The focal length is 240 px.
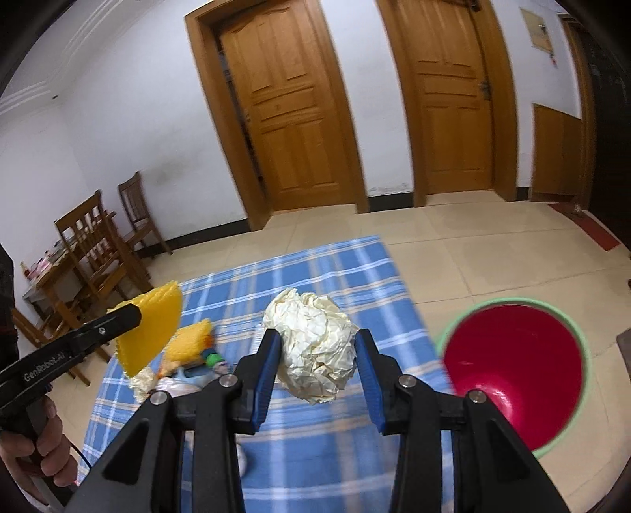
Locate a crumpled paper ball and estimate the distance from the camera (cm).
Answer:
(314, 347), 11.2 cm

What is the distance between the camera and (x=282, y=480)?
6.40 inches

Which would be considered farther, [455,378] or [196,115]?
[196,115]

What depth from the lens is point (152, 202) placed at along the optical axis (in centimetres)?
186.4

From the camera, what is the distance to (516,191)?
1420 mm

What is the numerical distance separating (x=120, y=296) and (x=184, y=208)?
100.3 cm

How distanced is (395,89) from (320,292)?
5.089 feet

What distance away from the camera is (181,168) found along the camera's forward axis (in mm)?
1660

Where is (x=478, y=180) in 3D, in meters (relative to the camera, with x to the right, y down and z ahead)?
(1.428, -0.825, 1.671)

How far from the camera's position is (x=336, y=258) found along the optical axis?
420mm

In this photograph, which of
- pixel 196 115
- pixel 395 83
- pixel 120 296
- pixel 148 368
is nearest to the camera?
pixel 148 368

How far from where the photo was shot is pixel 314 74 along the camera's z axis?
131.9 cm

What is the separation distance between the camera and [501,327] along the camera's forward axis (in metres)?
0.30

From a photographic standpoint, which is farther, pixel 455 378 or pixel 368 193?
pixel 368 193

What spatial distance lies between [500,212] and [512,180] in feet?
1.23

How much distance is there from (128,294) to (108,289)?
2.348 ft

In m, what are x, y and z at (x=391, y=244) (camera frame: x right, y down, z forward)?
(0.446, -0.173, 1.379)

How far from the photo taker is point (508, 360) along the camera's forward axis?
0.32 m
